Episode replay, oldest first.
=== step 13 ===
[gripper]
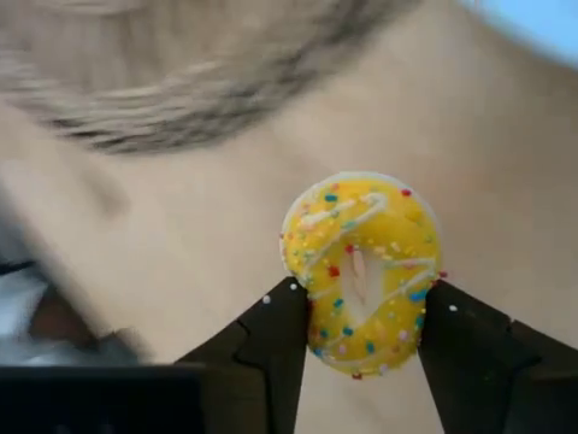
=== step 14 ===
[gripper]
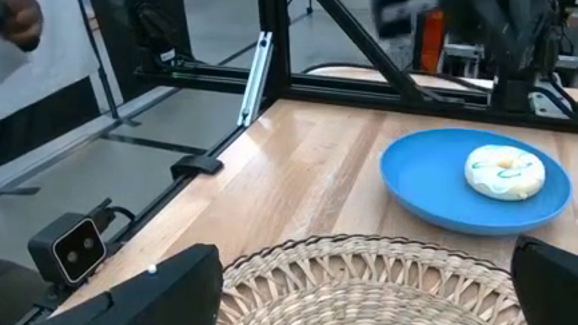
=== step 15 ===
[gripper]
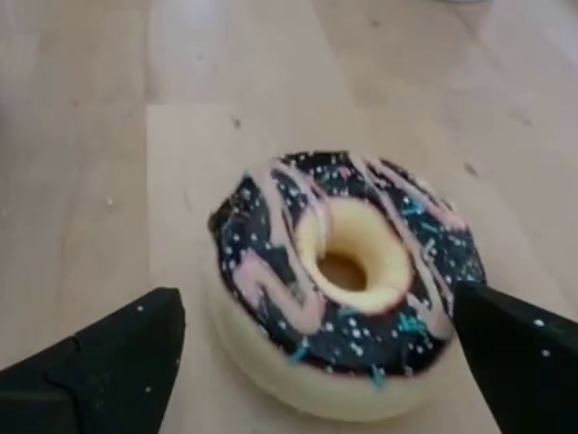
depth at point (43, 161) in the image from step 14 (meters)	2.461
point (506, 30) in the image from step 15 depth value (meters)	0.237
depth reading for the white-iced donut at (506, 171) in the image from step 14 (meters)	0.420
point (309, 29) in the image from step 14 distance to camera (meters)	3.511
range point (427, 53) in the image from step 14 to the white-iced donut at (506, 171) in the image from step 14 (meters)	1.972
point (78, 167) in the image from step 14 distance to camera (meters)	2.415
